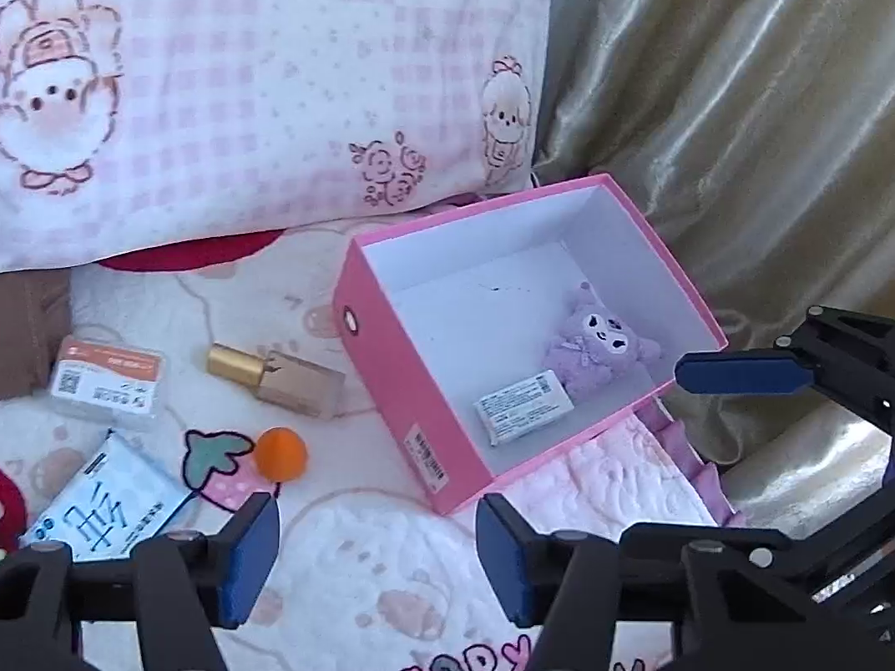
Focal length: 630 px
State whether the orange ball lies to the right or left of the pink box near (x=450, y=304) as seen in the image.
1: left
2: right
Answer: 1
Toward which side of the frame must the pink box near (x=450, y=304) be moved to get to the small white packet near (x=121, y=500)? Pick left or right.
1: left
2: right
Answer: 1
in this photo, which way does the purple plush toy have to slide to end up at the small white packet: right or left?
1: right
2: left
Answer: 2
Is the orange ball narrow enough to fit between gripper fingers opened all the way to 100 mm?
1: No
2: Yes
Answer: 2
